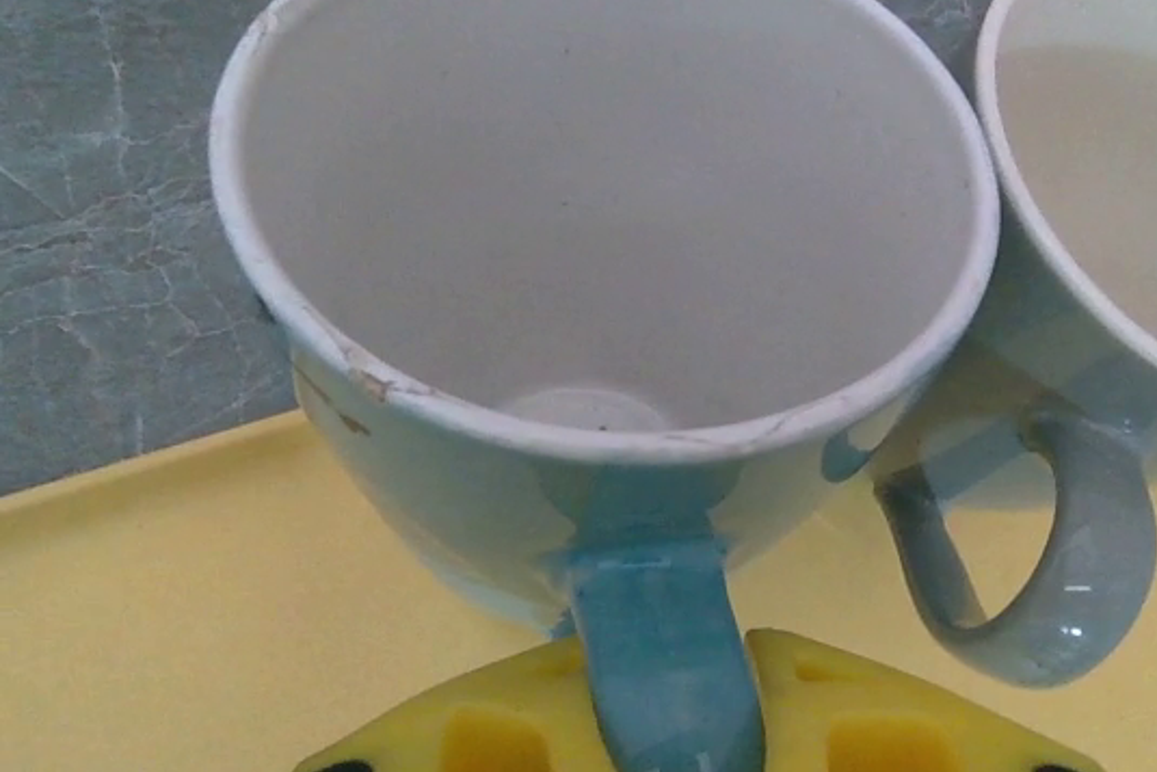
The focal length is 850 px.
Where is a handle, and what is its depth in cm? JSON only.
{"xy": [671, 675], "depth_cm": 7.4}
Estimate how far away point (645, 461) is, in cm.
7.0
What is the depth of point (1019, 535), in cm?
20.1
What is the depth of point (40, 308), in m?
0.17
